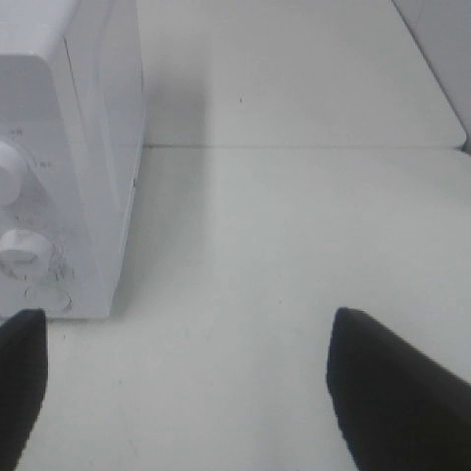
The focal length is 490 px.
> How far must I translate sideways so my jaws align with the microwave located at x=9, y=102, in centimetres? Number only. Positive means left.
9.2
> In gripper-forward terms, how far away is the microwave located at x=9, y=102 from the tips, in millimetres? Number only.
166
